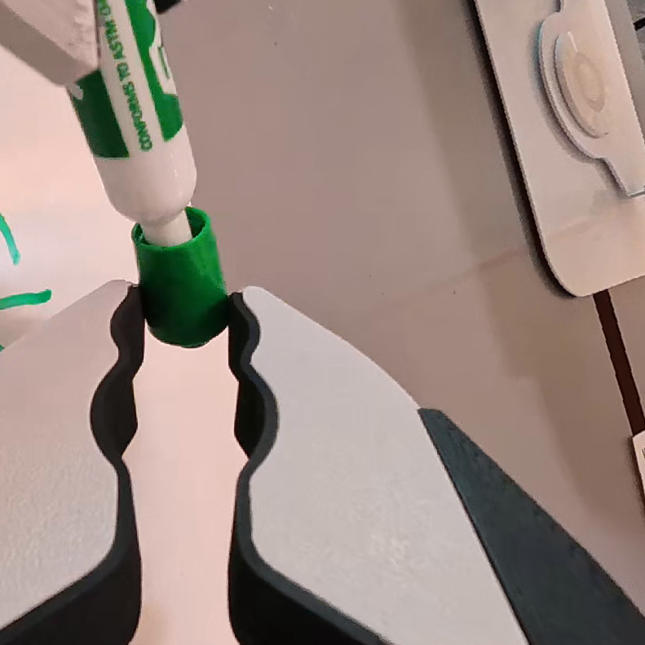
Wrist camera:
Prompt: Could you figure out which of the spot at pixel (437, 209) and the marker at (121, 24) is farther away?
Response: spot at pixel (437, 209)

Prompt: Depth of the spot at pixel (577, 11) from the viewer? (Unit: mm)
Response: 428

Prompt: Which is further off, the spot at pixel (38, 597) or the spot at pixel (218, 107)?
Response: spot at pixel (218, 107)

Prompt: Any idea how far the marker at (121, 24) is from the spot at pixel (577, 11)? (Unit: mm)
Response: 405

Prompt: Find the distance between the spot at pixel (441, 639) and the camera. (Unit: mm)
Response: 68

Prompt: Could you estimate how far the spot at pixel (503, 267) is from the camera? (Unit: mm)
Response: 332

